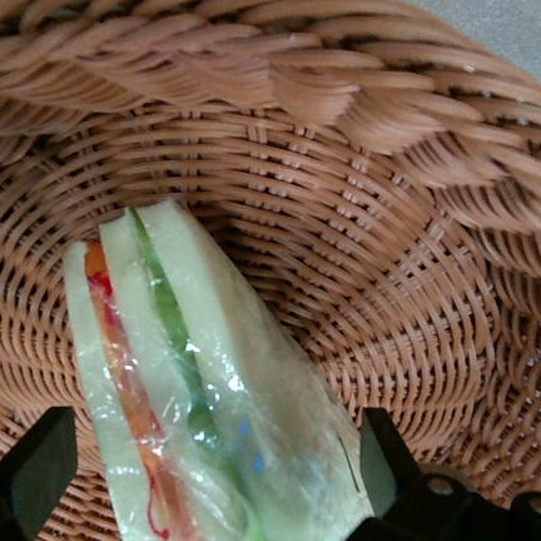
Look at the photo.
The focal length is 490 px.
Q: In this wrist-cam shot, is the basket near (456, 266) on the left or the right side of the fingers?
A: right
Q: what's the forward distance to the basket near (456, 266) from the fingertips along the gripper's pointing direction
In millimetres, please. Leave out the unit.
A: 7
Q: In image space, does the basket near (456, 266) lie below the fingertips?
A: no
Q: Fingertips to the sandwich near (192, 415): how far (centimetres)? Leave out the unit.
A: 4.0
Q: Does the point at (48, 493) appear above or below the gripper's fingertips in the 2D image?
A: below
